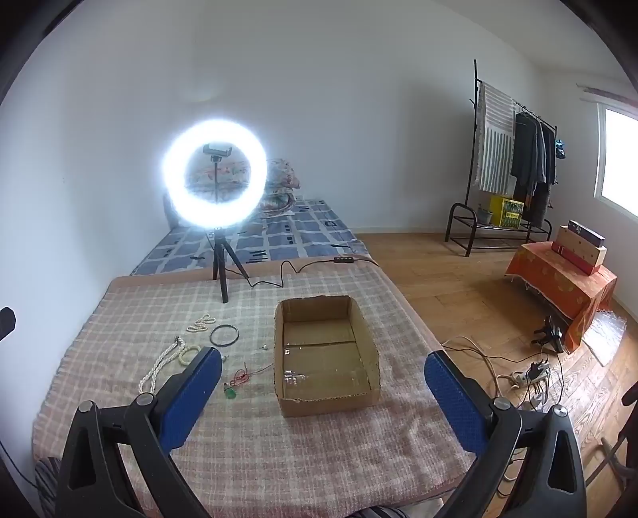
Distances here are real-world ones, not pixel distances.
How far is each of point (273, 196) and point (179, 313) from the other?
93.9 cm

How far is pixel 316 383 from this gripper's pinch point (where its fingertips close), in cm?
32.7

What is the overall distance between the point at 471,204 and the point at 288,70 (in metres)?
1.891

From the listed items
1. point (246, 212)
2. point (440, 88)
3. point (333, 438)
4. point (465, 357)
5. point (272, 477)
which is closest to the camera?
point (272, 477)

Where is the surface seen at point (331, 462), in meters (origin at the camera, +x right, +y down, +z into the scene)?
(0.015, 0.277, 0.288)

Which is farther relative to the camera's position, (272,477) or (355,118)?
(355,118)

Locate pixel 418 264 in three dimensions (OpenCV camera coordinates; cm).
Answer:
(66.2, -8.3, 159.5)

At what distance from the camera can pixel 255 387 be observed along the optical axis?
40.8cm

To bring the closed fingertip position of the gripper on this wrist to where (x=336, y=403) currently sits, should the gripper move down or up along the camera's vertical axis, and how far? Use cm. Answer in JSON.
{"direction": "down", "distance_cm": 15.4}

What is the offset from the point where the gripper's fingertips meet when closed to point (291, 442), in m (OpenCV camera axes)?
(-0.048, 0.223, 0.188)

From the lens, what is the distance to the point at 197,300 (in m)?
0.637

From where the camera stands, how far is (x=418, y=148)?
1761 millimetres

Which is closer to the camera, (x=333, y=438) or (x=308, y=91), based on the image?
(x=333, y=438)

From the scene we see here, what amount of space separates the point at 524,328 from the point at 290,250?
1286 mm

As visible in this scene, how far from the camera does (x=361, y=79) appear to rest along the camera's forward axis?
55.66 inches

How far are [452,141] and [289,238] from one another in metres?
1.827

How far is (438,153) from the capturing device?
5.884 ft

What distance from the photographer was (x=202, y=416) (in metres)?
0.340

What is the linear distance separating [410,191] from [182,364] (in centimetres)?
207.6

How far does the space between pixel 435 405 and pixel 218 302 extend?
0.580 metres

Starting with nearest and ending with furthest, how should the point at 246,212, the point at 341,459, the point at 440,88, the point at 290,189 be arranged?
the point at 341,459 → the point at 246,212 → the point at 290,189 → the point at 440,88

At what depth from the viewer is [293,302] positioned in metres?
0.547

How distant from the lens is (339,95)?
4.818ft

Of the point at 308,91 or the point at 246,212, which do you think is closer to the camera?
the point at 246,212

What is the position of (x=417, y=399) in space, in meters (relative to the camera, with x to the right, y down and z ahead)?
(0.173, 0.221, 0.379)

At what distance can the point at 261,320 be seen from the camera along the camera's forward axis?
0.576 meters

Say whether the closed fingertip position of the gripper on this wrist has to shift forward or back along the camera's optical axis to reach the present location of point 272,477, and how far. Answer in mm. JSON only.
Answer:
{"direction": "forward", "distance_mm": 132}
